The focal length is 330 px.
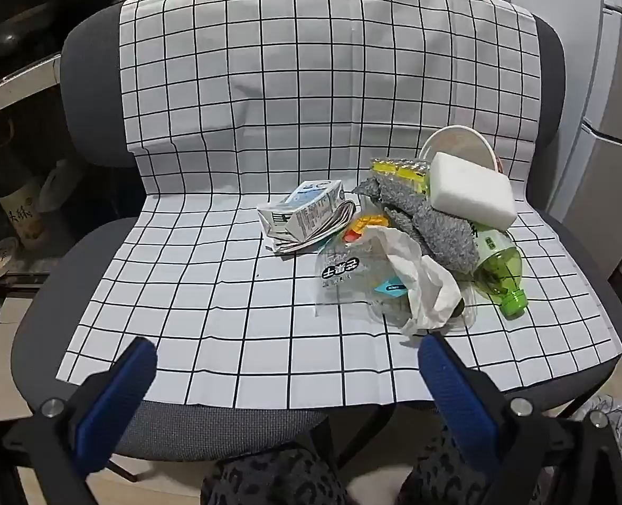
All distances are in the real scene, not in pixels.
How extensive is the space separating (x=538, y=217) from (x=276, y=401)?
516 mm

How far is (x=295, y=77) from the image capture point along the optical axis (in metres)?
0.399

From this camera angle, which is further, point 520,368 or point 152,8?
point 152,8

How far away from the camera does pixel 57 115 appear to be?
2.346 ft

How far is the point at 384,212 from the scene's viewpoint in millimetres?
378

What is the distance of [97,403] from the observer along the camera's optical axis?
0.065 meters

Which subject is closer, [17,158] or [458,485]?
[458,485]

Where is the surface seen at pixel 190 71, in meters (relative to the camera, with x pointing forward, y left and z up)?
(0.382, 0.165, 0.254)

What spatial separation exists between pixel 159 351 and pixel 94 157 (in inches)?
13.74

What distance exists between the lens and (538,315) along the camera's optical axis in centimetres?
32.0

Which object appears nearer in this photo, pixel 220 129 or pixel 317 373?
pixel 317 373

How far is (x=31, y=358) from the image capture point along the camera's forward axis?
26.6 cm

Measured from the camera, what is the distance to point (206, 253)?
16.31 inches

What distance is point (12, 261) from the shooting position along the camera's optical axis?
86.1cm

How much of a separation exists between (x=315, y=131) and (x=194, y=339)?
0.326 meters

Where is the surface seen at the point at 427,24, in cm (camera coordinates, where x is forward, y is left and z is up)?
(37.5, -18.1, 33.7)

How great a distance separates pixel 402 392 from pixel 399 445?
0.487 meters

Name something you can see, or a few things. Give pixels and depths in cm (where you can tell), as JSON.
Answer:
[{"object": "white grid cloth", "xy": [235, 296], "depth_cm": 35.4}, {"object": "clear plastic wrapper", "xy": [346, 275]}, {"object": "orange noodle cup", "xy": [462, 148], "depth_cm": 42.1}, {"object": "crushed milk carton", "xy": [304, 217], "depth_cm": 39.1}, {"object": "grey rag", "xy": [436, 227], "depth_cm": 33.4}, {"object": "green bottle", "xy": [499, 269], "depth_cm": 33.9}]
